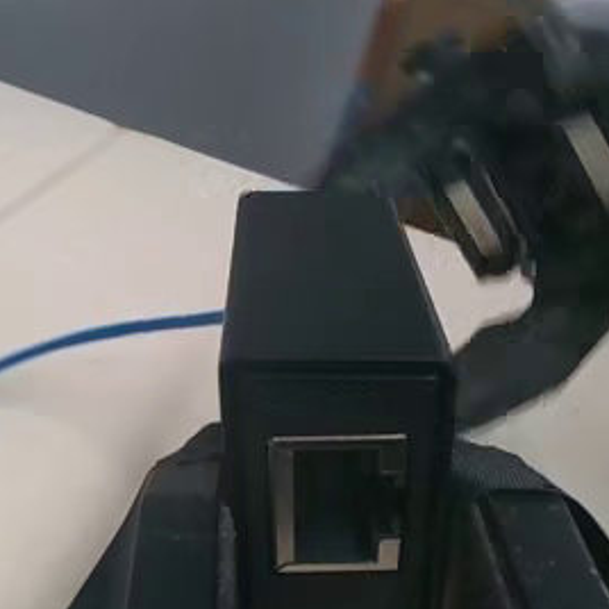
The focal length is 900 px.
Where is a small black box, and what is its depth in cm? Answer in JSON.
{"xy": [335, 351], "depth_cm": 7.6}
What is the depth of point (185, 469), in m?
0.084
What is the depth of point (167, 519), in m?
0.076
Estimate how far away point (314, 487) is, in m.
0.079
